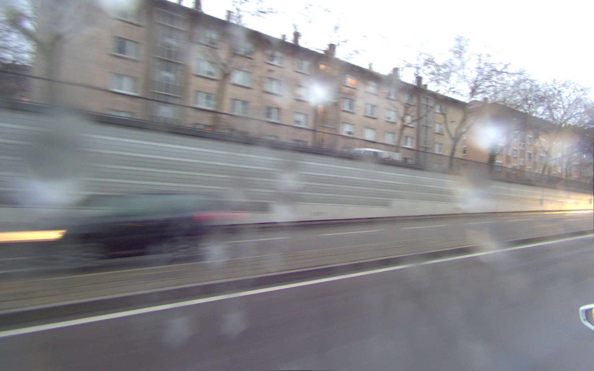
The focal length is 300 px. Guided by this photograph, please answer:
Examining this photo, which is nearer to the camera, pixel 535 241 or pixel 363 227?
pixel 535 241

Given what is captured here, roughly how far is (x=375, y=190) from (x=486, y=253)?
11.0 m

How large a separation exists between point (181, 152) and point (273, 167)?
4.23m

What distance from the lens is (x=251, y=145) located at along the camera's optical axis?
14.2 metres

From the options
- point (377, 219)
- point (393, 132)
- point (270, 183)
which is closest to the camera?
point (270, 183)

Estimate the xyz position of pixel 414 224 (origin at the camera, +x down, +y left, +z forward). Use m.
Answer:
(2.36, -7.58, 20.00)

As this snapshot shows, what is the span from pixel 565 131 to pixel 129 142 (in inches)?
2181

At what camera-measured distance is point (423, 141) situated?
136ft

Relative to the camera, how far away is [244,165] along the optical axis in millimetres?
14081

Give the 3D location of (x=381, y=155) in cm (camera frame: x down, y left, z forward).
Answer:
(-185, -498, 1834)

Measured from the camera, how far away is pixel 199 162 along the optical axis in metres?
13.1

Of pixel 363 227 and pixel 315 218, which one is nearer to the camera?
pixel 315 218

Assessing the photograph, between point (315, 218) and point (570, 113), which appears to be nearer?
point (315, 218)

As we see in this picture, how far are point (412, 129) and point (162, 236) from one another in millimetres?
39526

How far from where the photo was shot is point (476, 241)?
7.63 m

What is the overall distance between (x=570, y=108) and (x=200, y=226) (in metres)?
52.0

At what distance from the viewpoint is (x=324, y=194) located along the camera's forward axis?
53.5 feet

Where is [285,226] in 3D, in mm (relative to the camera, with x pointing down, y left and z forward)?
(1737, 668, 14381)

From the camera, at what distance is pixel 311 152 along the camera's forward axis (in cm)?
1592

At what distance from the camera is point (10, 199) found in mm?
9962

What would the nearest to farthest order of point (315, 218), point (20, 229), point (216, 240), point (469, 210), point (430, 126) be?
1. point (216, 240)
2. point (20, 229)
3. point (315, 218)
4. point (469, 210)
5. point (430, 126)

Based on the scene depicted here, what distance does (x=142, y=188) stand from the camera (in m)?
12.0

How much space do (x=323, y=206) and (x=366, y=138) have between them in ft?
72.9
